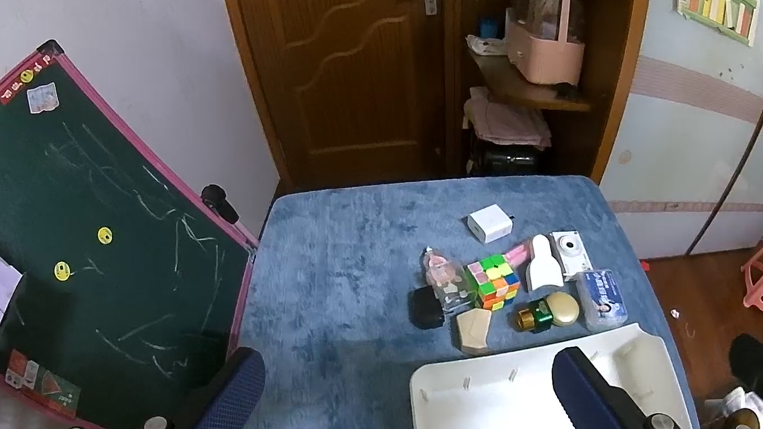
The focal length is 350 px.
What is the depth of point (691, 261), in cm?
125.0
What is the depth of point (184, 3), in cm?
69.6
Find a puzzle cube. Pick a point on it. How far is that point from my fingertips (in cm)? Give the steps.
Where the fingertips would meet: pixel (404, 341), depth: about 13.1 cm
Puzzle cube: pixel (495, 280), depth: about 44.2 cm
Ahead = object depth - fingertip depth = 44.2 - 13.1 = 31.1 cm
Right of the fingertips: about 11.8 cm
Down from the fingertips: about 0.4 cm
Straight-line distance = sqrt(ahead^2 + right^2 + down^2) = sqrt(31.1^2 + 11.8^2 + 0.4^2) = 33.3 cm
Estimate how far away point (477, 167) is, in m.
1.264
